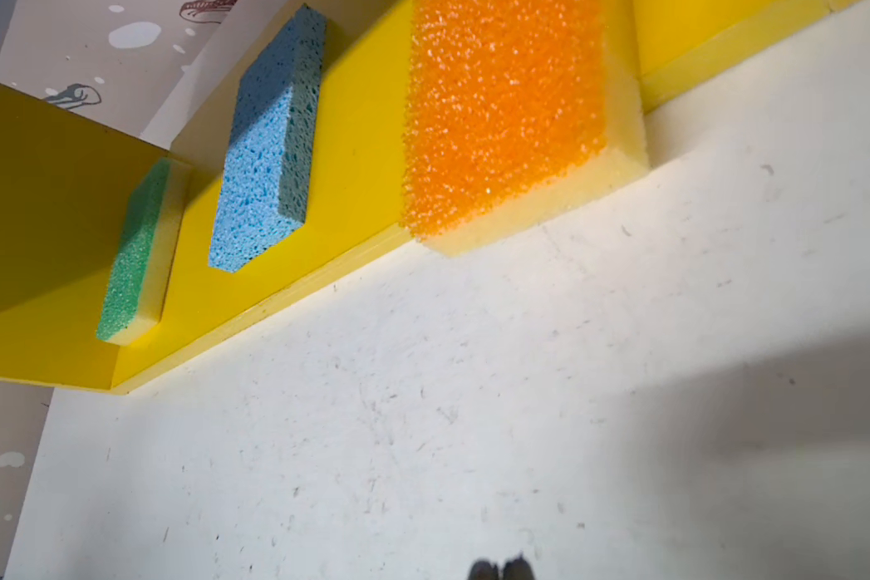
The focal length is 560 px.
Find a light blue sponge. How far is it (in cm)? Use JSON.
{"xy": [262, 203], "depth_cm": 26.1}
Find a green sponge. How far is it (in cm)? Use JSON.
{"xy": [140, 272], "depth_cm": 37.4}
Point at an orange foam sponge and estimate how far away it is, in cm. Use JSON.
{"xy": [523, 124], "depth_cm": 14.1}
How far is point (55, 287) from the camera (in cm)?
41.2
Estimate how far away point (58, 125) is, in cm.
43.8
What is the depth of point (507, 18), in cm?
15.7
